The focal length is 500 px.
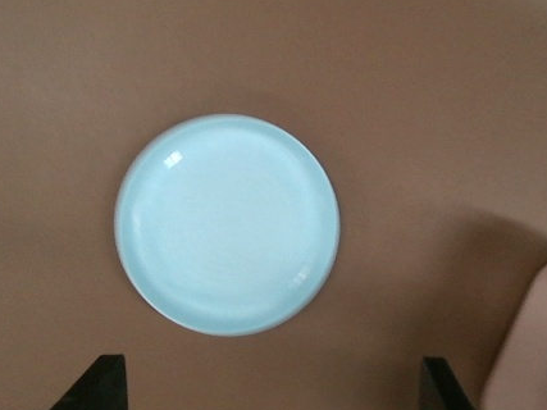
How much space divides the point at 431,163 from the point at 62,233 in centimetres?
33.4

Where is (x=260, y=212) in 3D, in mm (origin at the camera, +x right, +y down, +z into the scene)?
(-11, 6, 441)

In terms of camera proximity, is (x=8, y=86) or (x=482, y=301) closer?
(x=8, y=86)

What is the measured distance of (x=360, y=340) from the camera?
1.506 feet

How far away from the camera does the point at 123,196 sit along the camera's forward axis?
41.6 cm

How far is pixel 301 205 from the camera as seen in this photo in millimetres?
443

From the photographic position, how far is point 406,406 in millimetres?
465

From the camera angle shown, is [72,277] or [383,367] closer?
[72,277]

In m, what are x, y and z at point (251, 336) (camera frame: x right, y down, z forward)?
(-0.019, 0.117, 0.448)

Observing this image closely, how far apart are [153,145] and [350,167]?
175 millimetres

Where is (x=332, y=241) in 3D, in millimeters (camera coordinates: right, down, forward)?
(52, 32, 437)

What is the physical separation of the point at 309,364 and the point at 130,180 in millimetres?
228

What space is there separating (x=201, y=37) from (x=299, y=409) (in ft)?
1.130

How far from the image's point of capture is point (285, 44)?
1.454 ft

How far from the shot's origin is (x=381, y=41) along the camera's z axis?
1.482 feet

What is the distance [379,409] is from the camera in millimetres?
463

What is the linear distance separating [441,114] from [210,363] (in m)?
0.311

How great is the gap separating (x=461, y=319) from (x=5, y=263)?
411 millimetres

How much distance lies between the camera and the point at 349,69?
450mm

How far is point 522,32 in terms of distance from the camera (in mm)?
465
